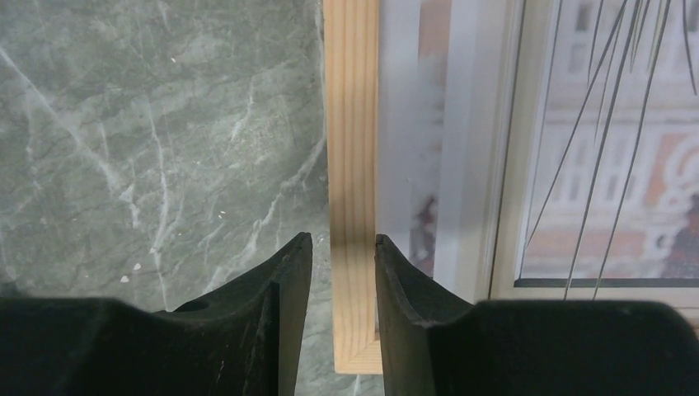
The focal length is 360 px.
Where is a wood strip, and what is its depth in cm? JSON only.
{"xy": [350, 25], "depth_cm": 12.8}
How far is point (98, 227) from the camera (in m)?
0.173
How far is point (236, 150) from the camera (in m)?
0.162
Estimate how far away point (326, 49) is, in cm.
13.1
